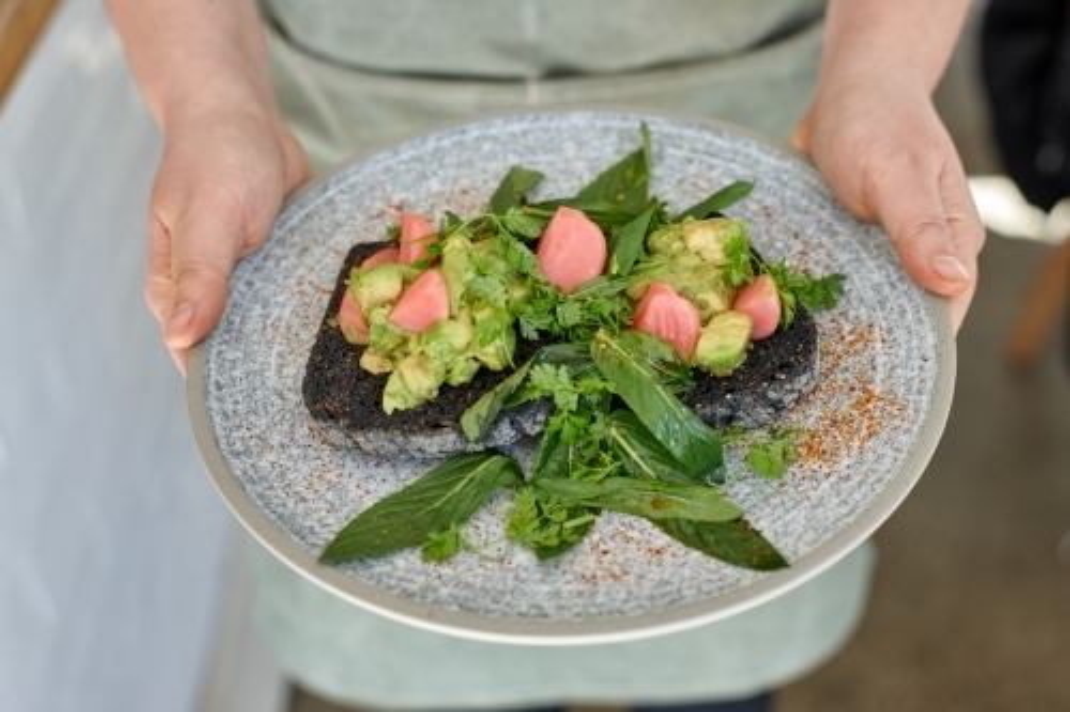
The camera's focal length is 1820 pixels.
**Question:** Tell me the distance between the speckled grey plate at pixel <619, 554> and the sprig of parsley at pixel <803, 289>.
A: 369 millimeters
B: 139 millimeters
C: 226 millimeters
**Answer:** B: 139 millimeters

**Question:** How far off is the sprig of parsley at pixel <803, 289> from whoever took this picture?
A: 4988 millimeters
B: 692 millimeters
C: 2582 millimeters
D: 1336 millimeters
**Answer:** B: 692 millimeters

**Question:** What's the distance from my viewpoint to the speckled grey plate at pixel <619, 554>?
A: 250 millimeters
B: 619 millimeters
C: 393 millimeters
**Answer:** B: 619 millimeters

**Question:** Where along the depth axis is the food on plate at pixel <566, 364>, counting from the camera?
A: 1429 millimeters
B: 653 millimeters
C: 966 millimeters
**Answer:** B: 653 millimeters

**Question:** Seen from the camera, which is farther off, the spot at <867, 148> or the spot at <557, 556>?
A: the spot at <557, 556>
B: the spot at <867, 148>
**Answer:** B: the spot at <867, 148>

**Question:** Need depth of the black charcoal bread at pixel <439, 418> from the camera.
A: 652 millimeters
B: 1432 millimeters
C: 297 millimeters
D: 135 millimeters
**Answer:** A: 652 millimeters

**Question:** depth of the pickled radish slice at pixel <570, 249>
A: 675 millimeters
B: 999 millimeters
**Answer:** A: 675 millimeters

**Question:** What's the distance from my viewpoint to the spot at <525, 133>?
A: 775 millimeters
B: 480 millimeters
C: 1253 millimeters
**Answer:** A: 775 millimeters

